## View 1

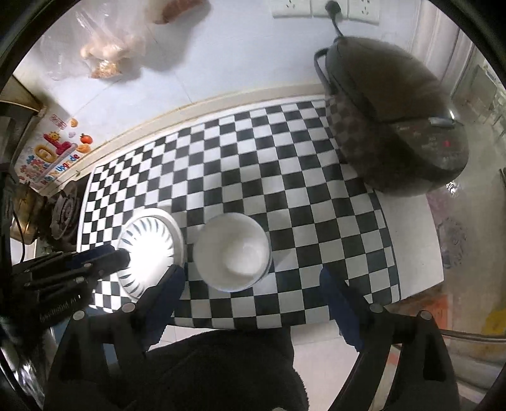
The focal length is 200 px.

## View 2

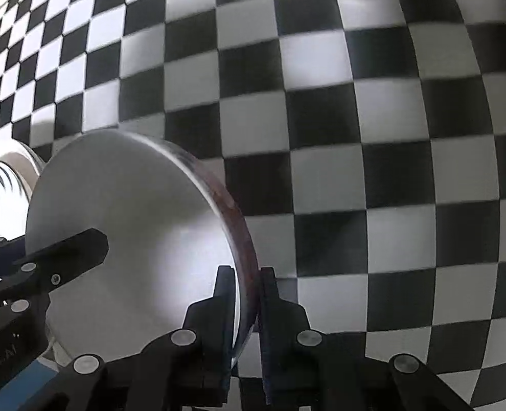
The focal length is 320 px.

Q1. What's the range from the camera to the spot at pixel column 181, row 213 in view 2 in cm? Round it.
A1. 16cm

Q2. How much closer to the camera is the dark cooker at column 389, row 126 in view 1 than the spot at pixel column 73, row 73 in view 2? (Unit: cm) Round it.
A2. 5cm

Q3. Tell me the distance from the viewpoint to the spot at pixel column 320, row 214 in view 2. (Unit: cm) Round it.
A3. 19cm

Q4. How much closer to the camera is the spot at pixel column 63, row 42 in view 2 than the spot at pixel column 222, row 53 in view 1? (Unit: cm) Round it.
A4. 10cm

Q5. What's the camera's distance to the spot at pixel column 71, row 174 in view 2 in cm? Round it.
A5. 13cm

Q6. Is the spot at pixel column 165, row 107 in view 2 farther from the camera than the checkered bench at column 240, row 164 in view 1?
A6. no

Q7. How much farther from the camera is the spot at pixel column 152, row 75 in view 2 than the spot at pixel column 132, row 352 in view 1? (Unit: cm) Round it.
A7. 17cm

